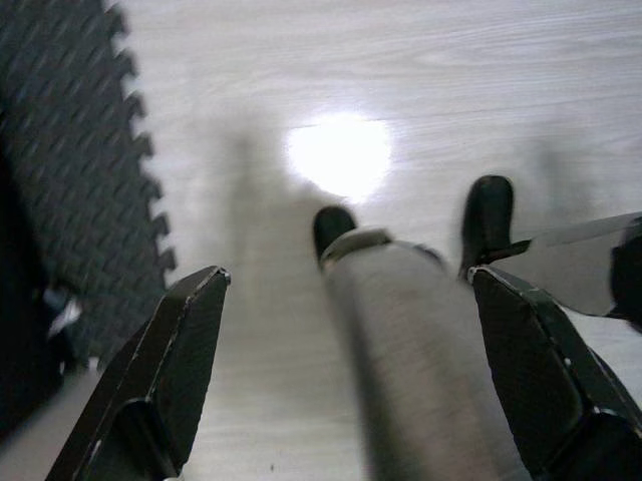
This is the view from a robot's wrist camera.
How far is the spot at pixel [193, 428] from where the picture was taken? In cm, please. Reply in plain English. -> The distance from the camera to the spot at pixel [193, 428] is 8.4 centimeters.
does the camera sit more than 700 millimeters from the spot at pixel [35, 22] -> Nope.
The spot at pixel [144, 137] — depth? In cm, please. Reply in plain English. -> Along the camera's viewing axis, the spot at pixel [144, 137] is 54.7 centimeters out.
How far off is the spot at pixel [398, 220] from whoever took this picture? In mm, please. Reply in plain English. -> The spot at pixel [398, 220] lies at roughly 600 millimeters from the camera.
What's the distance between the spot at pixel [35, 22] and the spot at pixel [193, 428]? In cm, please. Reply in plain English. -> The direct distance between the spot at pixel [35, 22] and the spot at pixel [193, 428] works out to 59.6 centimeters.
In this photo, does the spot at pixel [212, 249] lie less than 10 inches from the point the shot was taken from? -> Nope.
